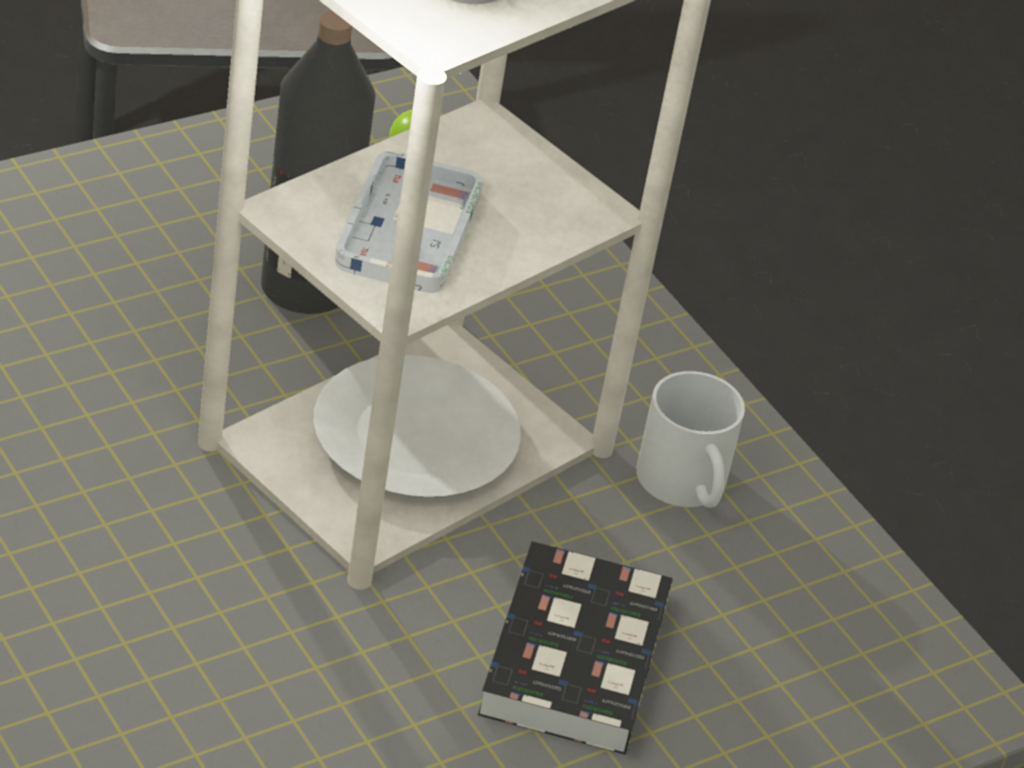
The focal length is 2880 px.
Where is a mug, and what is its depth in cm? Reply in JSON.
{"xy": [690, 439], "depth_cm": 258.6}
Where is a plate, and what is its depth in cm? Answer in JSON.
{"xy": [431, 430], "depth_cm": 265.1}
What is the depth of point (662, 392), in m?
2.64
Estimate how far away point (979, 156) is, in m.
4.75
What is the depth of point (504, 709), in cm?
240.5
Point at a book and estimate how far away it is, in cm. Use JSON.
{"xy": [576, 648], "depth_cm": 244.4}
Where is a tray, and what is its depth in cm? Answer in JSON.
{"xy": [380, 217], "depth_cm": 244.7}
